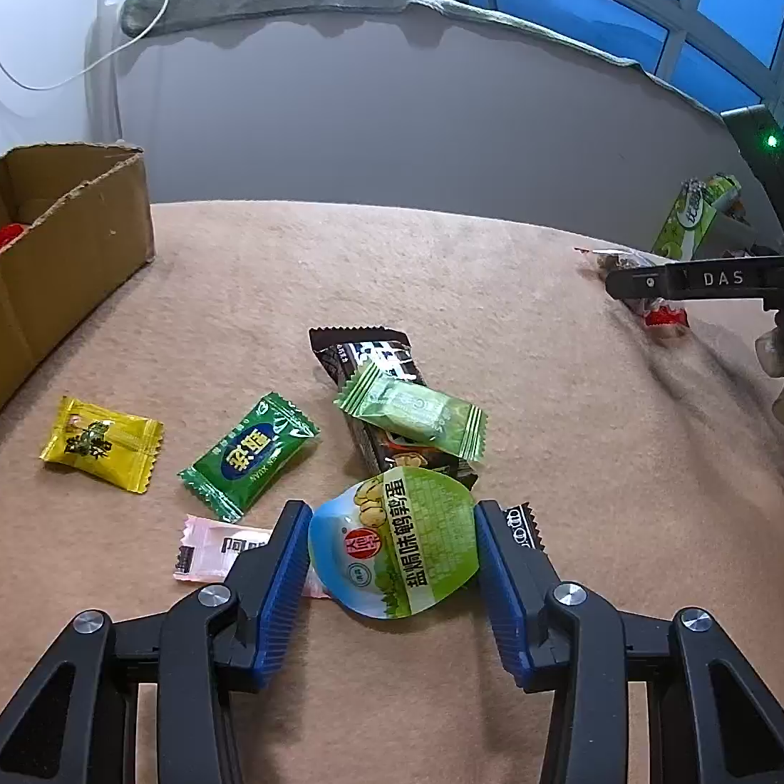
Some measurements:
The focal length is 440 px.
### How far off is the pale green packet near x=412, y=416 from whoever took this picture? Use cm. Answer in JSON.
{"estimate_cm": 13.5}

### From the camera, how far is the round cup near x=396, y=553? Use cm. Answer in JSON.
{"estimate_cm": 10.8}

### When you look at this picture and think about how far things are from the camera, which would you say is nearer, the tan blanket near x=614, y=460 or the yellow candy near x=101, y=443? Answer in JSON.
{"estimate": "yellow candy"}

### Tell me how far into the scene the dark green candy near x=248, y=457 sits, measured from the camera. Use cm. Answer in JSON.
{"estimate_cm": 13.8}

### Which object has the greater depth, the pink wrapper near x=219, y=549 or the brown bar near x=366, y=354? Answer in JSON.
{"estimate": "brown bar"}

